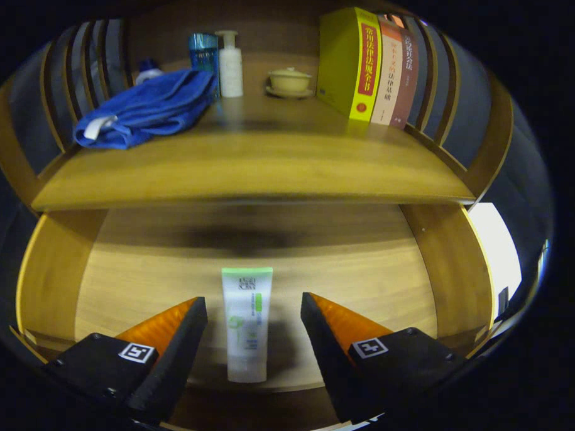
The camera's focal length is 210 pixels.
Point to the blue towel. (146,111)
